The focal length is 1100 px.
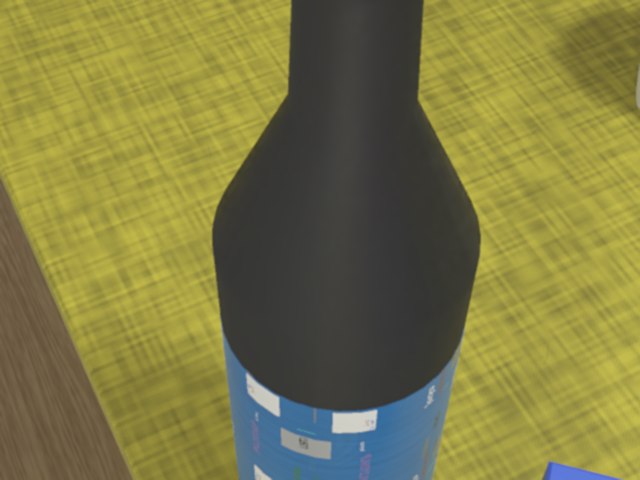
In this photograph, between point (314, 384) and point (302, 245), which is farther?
point (314, 384)

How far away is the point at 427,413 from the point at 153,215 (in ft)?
0.82

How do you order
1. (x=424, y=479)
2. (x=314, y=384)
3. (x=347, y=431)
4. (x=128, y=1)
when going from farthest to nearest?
(x=128, y=1) → (x=424, y=479) → (x=347, y=431) → (x=314, y=384)

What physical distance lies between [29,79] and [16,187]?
0.08m

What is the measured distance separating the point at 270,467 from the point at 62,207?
0.24 m

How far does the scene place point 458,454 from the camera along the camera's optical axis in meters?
0.47

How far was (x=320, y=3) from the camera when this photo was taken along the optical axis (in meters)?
0.23

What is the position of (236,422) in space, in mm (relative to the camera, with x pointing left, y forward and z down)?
(28, 370, 62)

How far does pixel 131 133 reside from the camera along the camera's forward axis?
1.908 feet

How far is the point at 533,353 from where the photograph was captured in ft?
1.65

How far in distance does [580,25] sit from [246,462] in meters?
0.37

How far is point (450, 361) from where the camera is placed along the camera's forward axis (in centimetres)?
32.6

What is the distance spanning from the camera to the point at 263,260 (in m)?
0.28

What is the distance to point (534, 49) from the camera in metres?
0.62

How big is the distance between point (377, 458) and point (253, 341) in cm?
6.7

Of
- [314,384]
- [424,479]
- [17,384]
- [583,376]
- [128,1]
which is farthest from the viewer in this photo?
[17,384]

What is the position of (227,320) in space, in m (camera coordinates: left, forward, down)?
(0.027, 0.315, 0.023)

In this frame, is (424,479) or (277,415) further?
(424,479)

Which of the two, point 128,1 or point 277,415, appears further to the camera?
point 128,1

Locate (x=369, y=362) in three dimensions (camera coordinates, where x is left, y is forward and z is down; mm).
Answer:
(-13, 294, 33)

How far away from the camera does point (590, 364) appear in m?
0.50

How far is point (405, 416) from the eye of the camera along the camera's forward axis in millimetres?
328

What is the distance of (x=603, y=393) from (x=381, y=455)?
0.18m
